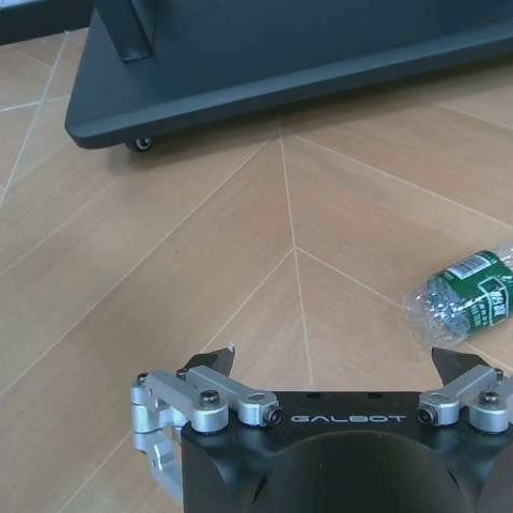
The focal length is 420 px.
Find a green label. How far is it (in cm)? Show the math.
Position in the image: (485, 285)
Edges: (461, 261), (495, 323)
Size in the image = √((495 − 461)² + (323 − 261)²) = 71 px
Physical size ≈ 5.7 cm
Depth = focal length × physical size / size in the image = 420 × 5.7 / 71 = 33.7 cm
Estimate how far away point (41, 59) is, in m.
0.776
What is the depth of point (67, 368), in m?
0.414
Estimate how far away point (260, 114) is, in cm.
59.1
